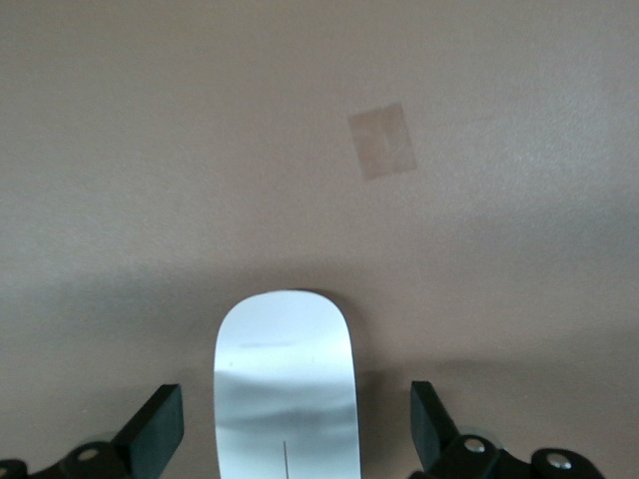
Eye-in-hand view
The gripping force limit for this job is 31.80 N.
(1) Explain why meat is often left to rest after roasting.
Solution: Resting helps the meat keep more of its juices when it is cut.
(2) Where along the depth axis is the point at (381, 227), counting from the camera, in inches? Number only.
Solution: 6.3
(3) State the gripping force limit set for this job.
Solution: The gripping force limit is 31.80 N.
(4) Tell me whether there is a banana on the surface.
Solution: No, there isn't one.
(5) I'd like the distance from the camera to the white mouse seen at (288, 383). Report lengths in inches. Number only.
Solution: 6.0
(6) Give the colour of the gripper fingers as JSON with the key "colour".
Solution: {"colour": "black"}
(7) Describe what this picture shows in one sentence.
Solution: A smooth white object with a rounded end, resembling a computer mouse, lies on a plain beige surface between two black gripper fingers, with a small tan square patch further away.
